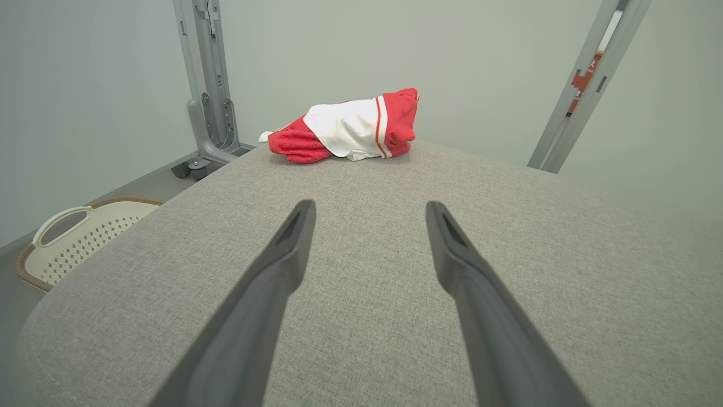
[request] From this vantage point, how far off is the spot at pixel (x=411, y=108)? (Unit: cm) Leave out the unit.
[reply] 42.0
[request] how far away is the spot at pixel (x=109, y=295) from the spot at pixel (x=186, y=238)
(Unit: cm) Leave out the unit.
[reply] 6.9
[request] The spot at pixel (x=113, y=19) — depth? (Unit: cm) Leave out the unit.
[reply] 59.0
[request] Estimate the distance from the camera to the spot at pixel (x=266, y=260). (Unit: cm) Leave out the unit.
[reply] 7.8
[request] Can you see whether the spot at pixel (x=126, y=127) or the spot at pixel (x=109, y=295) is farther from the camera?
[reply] spot at pixel (x=126, y=127)
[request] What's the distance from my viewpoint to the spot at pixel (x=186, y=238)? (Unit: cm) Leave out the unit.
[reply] 25.2
